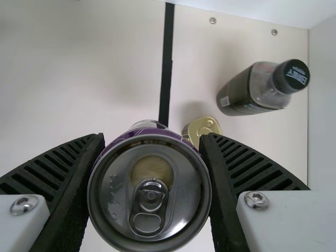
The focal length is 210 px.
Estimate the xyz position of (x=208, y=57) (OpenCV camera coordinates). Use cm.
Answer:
(7.8, -13.3, 40.4)

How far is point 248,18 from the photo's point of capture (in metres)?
0.429

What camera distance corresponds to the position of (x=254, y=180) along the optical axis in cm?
7.8

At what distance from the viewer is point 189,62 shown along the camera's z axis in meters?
0.395

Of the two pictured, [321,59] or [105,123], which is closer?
[105,123]

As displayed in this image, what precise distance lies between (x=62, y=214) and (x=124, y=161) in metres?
0.031

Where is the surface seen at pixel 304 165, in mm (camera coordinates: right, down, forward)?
(285, 83, 427)

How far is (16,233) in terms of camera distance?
0.055 m

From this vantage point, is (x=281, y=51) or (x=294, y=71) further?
(x=281, y=51)

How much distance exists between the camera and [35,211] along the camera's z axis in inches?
2.37

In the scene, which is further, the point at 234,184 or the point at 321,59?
the point at 321,59

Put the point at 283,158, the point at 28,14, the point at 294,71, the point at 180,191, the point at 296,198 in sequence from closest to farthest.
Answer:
1. the point at 296,198
2. the point at 180,191
3. the point at 294,71
4. the point at 28,14
5. the point at 283,158

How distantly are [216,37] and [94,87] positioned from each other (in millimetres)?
255

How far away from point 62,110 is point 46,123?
0.109 feet

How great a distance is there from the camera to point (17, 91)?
0.334 m

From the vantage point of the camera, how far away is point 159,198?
89 mm

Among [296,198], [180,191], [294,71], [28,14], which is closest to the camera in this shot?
[296,198]

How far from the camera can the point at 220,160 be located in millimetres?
94

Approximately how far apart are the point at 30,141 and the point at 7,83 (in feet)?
0.333

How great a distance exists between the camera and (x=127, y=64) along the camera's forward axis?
0.372 metres

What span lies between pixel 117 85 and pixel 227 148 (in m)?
0.300

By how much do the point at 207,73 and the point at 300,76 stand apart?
7.17 inches

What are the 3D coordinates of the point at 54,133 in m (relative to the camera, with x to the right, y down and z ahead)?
(-0.189, 0.012, 0.339)
